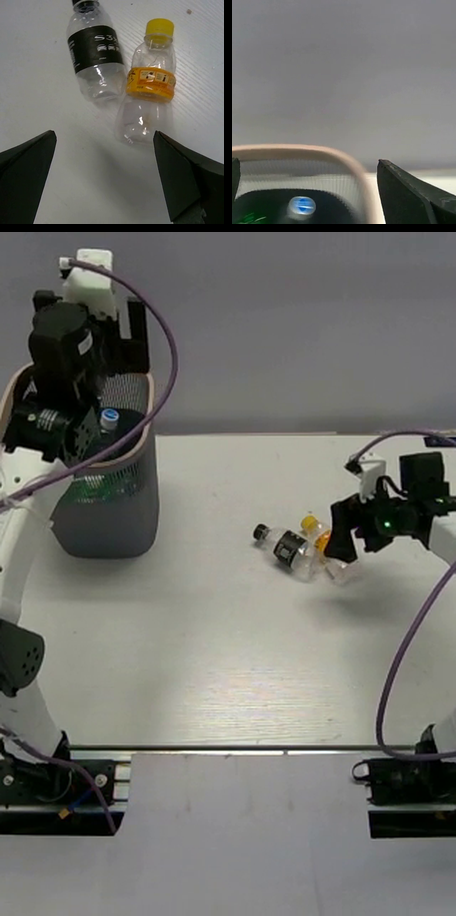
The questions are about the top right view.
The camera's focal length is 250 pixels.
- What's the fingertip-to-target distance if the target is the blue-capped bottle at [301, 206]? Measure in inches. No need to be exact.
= 11
